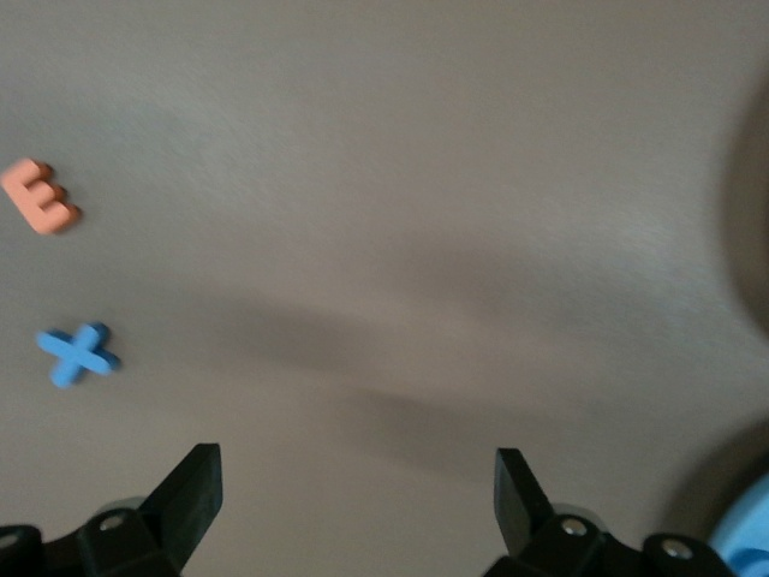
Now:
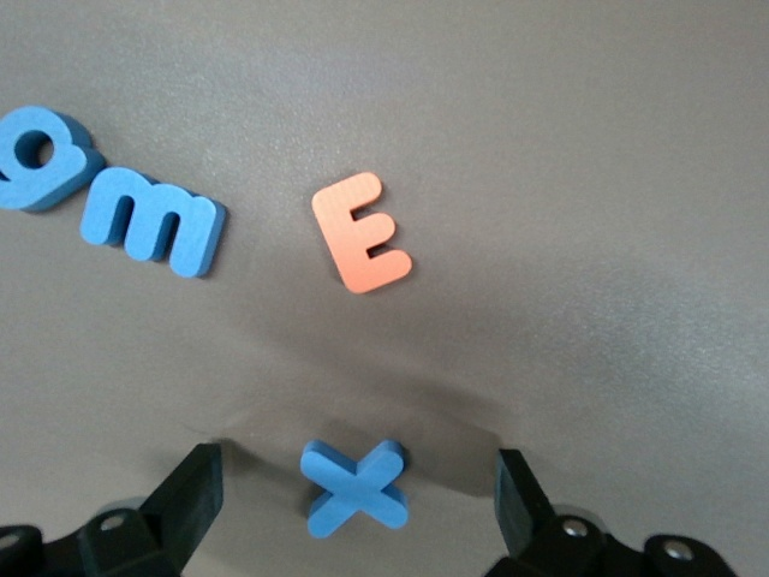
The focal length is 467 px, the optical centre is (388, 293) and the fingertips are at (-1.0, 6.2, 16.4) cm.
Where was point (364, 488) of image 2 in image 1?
[79, 350]
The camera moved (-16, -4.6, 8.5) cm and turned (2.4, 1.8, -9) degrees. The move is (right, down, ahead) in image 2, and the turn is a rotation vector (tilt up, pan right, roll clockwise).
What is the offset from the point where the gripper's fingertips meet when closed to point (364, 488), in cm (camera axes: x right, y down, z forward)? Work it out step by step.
Match in image 1: (79, 350)
Lens distortion: small
With the camera's turn undone = (79, 350) rotated by (-2.4, -1.8, 9) degrees = (49, 320)
Parallax in x = 49 − 364 = -315 px
Pixels from centre = 49 − 388 = -339 px
Depth = (focal length × move right − pixels from centre × move ahead) / parallax = (467 × (-16) − (-339) × 8.5) / (-315) = (-7472 − (-2881.5)) / (-315) = -4590.5 / (-315) = 14.6 cm
Right of the camera = (x − centre x) × depth / focal length = (364 − 388) × 14.6 / 467 = -0.8 cm
Down from the camera = (y − centre y) × depth / focal length = (488 − 293) × 14.6 / 467 = 6.1 cm
From the fingertips = (right, down, depth) − fingertips = (-0.8, 6.1, 14.6) − (-1.0, 6.2, 16.4) = (0.2, -0.1, -1.8) cm
Between the fingers? yes
